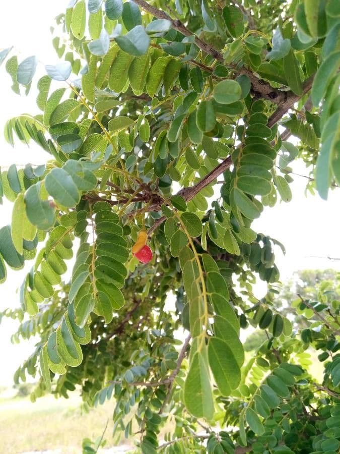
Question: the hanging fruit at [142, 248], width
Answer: 1.4 cm.

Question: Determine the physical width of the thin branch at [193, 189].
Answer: 0.7 cm.

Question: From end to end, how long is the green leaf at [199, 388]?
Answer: 3.5 cm.

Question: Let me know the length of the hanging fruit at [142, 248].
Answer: 2.5 cm.

